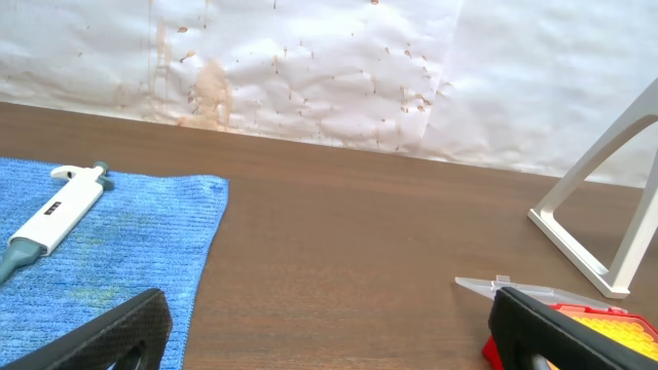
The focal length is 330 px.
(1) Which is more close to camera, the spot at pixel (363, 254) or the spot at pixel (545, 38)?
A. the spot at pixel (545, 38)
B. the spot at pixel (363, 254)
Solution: B. the spot at pixel (363, 254)
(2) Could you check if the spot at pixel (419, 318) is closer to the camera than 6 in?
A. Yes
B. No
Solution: B. No
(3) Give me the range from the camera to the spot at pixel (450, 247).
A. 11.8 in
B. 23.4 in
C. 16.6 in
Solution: C. 16.6 in
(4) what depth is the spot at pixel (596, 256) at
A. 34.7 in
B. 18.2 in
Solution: B. 18.2 in
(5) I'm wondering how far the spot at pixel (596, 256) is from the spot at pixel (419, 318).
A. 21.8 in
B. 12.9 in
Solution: B. 12.9 in
